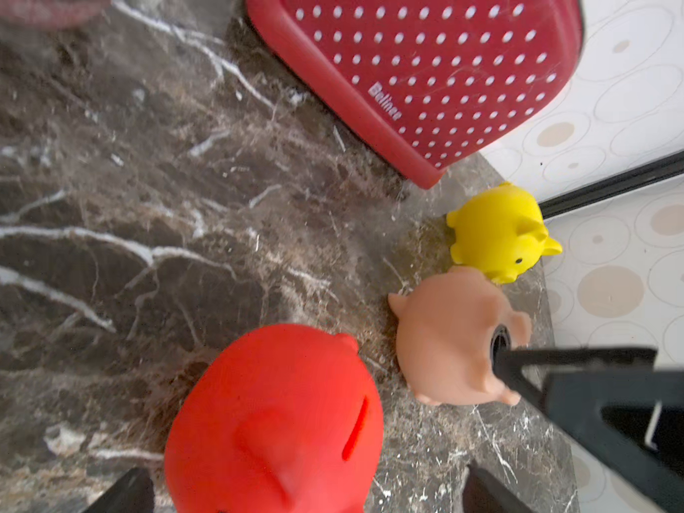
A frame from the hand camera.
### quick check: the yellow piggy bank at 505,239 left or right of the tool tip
right

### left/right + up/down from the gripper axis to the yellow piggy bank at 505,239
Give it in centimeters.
right: 24.4 cm and down: 3.6 cm

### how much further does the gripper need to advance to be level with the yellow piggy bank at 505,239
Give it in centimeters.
33.2 cm

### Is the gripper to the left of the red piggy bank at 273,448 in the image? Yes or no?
no

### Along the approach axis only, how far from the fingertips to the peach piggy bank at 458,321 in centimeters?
18.2 cm

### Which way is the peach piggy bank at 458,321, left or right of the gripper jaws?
right

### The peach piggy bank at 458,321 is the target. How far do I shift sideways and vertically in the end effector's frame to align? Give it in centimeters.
right: 12.9 cm and down: 5.7 cm

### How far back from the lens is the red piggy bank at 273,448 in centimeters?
12.6 cm

